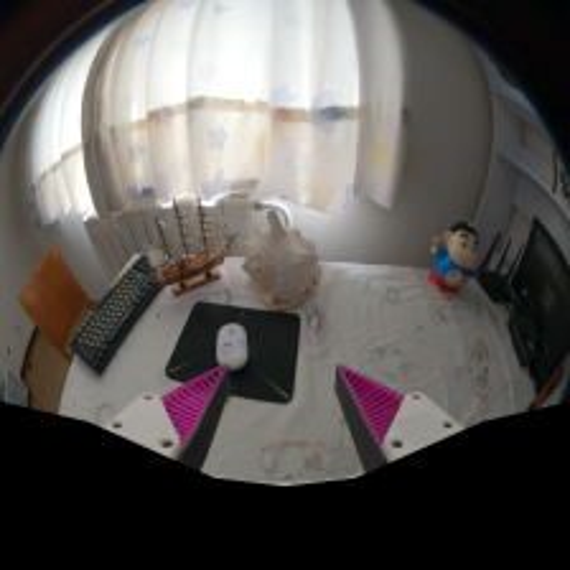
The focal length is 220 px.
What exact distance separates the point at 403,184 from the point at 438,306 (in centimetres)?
44.0

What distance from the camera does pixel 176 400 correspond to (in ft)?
0.317

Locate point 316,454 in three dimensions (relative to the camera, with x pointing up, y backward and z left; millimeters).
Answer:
(-279, -282, -52)

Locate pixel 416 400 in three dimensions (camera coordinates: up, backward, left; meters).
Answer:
(-0.061, -0.088, -0.068)

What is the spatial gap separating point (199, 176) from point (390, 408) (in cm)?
71.8

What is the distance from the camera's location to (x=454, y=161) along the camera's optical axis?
541 mm

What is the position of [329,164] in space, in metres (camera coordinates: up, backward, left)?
(0.327, -0.537, -0.120)

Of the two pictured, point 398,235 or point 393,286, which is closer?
point 393,286

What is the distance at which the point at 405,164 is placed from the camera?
1.972 ft

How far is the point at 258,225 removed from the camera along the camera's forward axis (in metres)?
0.761

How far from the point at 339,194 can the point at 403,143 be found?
0.892 ft

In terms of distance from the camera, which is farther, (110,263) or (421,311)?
(110,263)

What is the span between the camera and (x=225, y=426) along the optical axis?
12.13 inches

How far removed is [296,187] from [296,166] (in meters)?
0.067

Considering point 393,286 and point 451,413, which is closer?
point 451,413

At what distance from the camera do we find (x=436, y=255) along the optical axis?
1.804 ft

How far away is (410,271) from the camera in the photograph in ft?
2.058

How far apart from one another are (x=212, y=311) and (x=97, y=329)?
0.296 m

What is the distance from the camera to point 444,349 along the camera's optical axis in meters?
0.423

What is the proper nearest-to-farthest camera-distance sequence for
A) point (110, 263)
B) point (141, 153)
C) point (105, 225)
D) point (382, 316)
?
point (382, 316) → point (141, 153) → point (105, 225) → point (110, 263)

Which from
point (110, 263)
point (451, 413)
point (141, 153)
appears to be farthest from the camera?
point (110, 263)

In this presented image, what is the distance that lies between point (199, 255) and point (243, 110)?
479 mm

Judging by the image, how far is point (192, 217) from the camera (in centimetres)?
69.4
